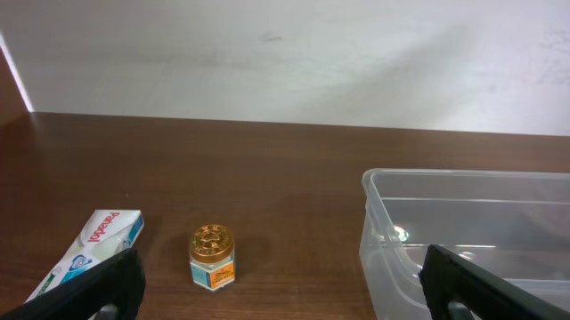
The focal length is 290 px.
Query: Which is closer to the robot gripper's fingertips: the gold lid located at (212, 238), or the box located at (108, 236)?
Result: The gold lid
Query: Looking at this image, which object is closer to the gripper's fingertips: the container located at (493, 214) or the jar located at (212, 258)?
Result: The jar
